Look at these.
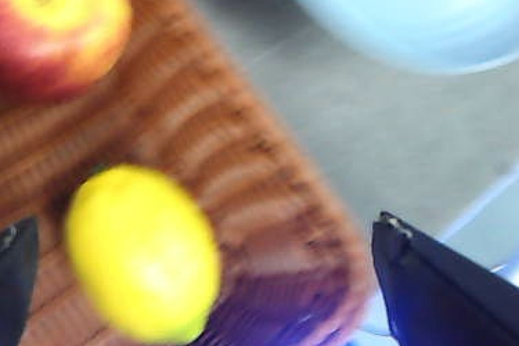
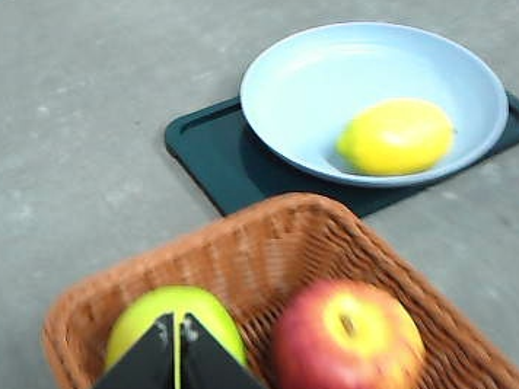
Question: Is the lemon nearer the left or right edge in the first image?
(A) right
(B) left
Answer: (B)

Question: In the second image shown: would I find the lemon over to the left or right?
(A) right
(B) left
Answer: (A)

